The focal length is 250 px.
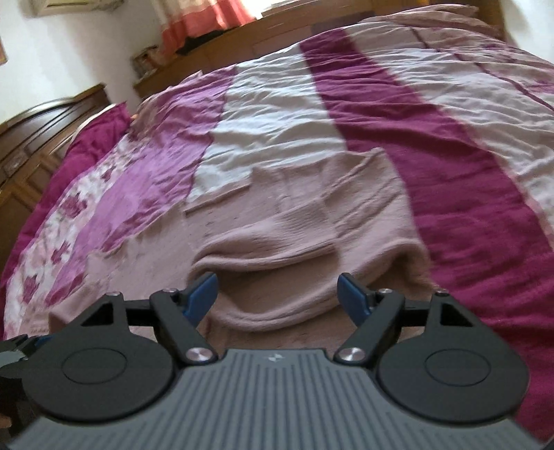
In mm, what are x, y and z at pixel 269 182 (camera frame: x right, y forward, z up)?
(-10, 353, 45)

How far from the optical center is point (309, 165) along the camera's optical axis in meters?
0.343

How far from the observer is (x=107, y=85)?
166.7 centimetres

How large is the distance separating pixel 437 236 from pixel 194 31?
8.151ft

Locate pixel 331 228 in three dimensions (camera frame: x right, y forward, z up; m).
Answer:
(0.053, 0.243, -0.012)

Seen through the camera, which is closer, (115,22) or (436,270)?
(436,270)

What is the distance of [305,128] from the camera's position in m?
0.423

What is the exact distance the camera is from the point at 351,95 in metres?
0.473

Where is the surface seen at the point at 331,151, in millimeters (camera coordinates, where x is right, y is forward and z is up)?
(80, 361, 94)

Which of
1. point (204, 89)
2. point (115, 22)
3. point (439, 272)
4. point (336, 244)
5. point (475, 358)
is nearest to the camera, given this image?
point (475, 358)

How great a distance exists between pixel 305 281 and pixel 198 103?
2.680ft

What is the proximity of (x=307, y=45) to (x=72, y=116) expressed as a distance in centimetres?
155.4

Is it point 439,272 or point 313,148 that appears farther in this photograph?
point 313,148

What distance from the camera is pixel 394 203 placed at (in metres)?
0.232

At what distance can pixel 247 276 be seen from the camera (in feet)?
0.799

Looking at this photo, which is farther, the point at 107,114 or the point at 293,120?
the point at 107,114

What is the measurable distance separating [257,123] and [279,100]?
0.101m

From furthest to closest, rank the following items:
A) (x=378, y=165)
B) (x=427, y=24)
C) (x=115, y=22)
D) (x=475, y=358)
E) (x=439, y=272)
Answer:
(x=115, y=22) > (x=427, y=24) > (x=378, y=165) > (x=439, y=272) > (x=475, y=358)

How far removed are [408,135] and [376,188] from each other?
114 millimetres

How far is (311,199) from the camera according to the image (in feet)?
0.904

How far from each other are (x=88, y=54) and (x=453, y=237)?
2544mm

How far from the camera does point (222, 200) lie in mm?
378

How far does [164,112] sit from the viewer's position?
964 mm
